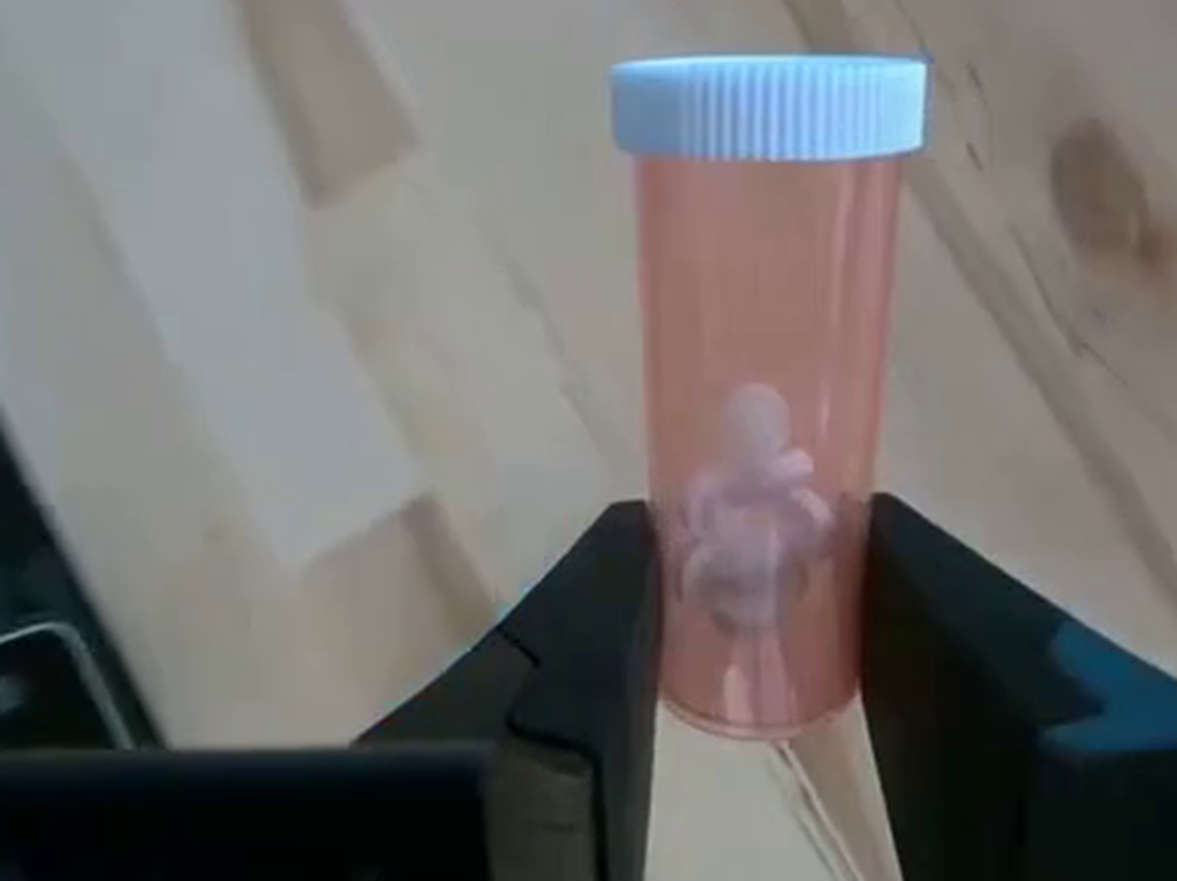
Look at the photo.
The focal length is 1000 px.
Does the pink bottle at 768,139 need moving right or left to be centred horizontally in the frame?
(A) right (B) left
(B) left
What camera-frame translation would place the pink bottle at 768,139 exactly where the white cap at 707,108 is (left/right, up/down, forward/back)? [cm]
Left 0.5 cm, up 0.3 cm, forward 0.1 cm.
